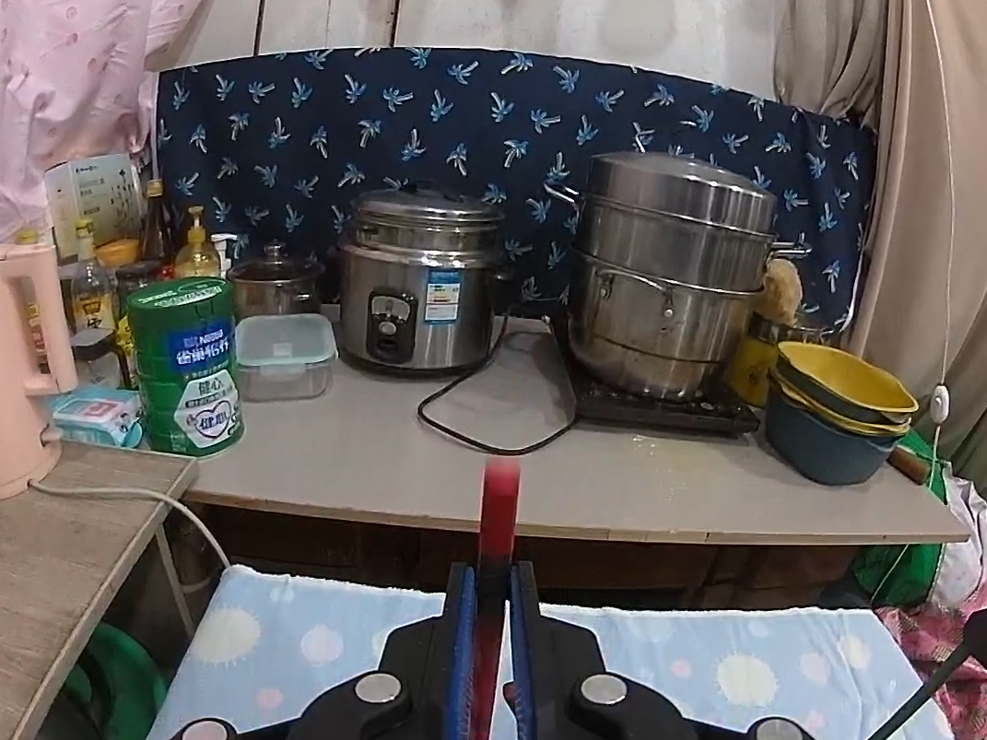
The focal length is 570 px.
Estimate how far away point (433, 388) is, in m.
0.83
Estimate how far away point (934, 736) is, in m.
0.36
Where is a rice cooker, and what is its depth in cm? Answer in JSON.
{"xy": [420, 254], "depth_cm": 75.3}
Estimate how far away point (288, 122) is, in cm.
89.8
